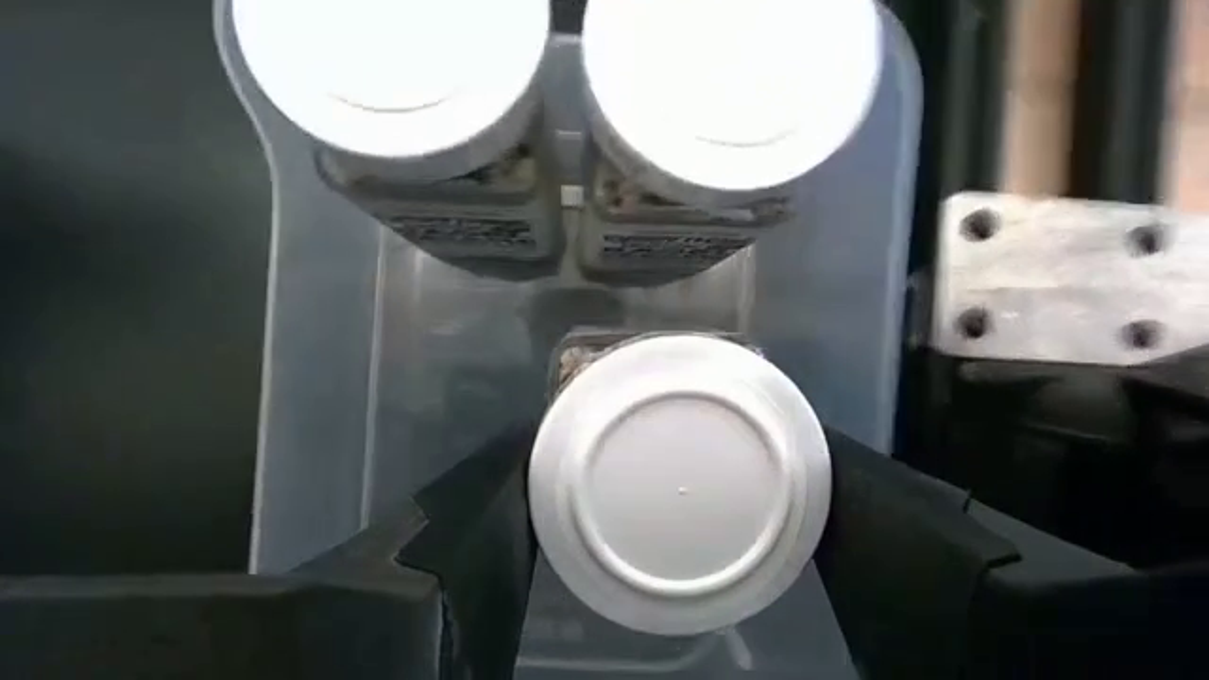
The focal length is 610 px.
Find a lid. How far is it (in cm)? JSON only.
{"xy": [682, 463], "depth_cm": 8.8}
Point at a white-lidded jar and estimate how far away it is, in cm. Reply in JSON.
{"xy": [401, 76], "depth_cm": 8.8}
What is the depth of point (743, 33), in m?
0.09
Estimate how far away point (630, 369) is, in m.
0.09
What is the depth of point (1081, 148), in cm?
20.3
